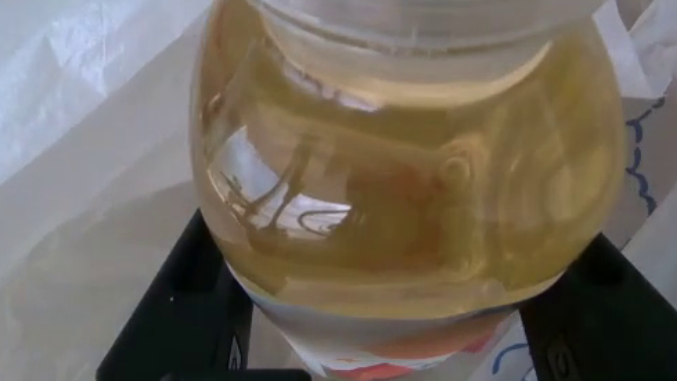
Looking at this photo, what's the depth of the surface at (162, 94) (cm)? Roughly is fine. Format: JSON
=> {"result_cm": 23}
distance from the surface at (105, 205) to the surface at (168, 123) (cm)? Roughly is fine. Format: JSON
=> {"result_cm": 5}
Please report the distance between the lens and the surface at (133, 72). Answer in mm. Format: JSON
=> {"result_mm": 237}
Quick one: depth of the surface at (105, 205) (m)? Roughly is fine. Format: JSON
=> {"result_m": 0.20}
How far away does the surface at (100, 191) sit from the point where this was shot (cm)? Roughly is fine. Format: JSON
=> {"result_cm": 21}
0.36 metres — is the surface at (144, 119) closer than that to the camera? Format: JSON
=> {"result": true}
